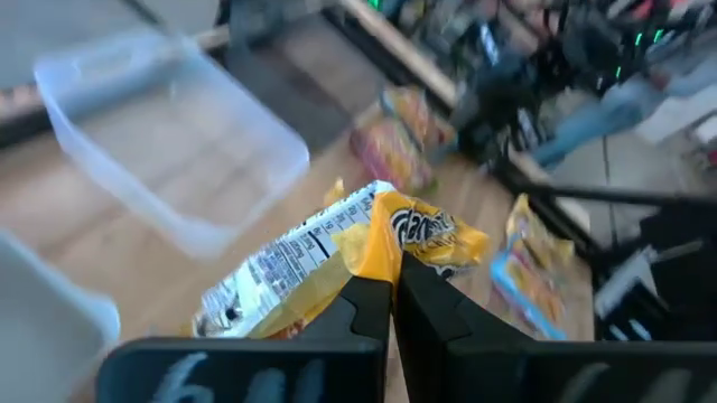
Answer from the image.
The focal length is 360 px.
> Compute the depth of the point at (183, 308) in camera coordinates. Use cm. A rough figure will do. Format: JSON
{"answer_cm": 31}
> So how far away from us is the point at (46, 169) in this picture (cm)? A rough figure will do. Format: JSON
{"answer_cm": 31}
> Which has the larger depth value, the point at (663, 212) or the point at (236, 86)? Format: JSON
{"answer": "point at (663, 212)"}
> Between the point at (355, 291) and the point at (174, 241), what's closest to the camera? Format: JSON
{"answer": "point at (355, 291)"}
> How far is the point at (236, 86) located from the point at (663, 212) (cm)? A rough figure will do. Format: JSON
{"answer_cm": 73}
